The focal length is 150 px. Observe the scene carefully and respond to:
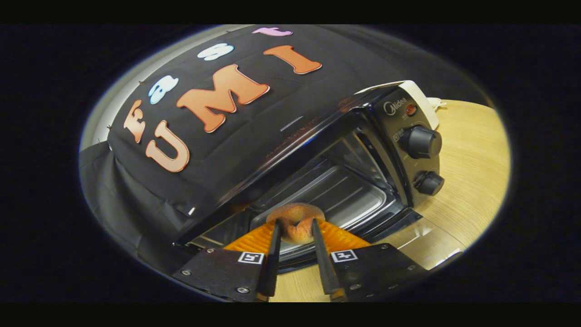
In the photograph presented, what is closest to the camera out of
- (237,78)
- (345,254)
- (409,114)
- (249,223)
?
(345,254)

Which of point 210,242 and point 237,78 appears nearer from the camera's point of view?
point 210,242

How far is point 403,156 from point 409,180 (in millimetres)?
36

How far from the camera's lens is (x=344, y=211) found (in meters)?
0.174

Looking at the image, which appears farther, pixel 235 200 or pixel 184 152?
pixel 184 152

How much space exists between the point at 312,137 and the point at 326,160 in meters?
0.221

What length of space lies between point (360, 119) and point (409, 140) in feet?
0.159

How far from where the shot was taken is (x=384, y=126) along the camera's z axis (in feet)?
0.321

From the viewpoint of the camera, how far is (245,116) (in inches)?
21.44

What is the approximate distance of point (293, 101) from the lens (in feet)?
1.805

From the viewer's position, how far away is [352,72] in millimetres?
511

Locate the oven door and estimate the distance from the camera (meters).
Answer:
(389, 222), 0.151 meters

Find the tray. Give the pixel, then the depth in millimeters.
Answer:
(332, 190), 239 millimeters

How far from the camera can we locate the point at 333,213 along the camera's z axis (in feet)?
0.619

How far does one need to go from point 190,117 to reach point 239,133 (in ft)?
0.845

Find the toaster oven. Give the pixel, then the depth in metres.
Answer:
[363,150], 0.136 metres

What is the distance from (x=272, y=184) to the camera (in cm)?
12.0

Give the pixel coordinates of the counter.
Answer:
[467, 172]

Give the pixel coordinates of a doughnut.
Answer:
(295,223)

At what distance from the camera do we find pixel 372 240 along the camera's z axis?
0.527 ft

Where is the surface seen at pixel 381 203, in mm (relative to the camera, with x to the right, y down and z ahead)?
(96, 43, 140)

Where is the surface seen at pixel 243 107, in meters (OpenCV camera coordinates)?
(-0.208, -0.286, 0.525)
